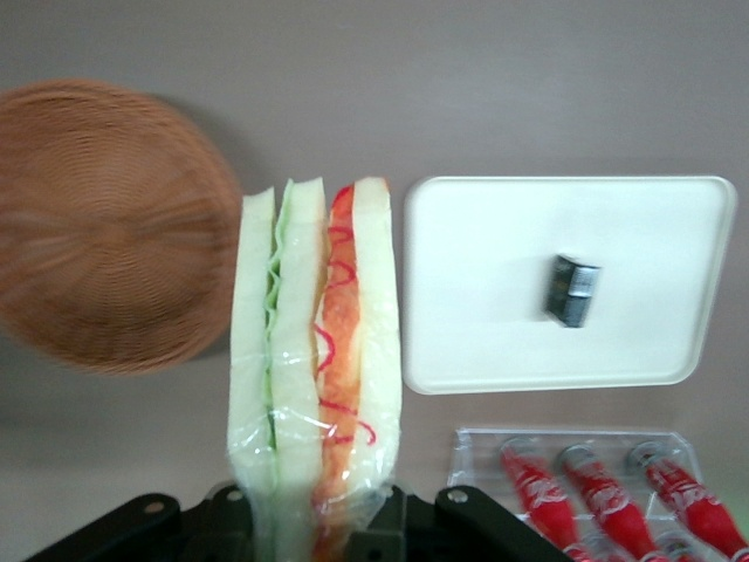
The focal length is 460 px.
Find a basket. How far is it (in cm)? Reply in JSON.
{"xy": [105, 224], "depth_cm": 48.5}
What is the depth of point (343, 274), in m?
0.14
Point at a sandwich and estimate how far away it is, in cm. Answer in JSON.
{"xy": [313, 364], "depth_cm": 12.5}
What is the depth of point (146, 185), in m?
0.47
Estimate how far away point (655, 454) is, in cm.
62.8
